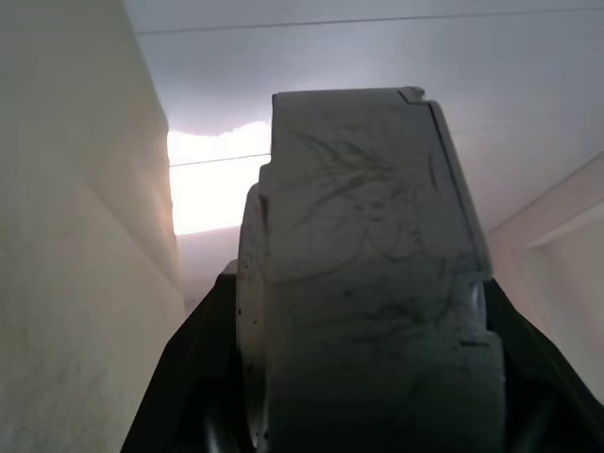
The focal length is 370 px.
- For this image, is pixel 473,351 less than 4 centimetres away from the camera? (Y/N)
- N.
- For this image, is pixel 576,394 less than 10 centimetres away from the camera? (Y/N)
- Y.
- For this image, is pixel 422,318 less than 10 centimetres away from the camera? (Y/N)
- Y.
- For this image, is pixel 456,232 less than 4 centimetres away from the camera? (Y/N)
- N.
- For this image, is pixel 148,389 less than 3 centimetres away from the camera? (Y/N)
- N.
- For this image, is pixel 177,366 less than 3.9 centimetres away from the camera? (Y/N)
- N.
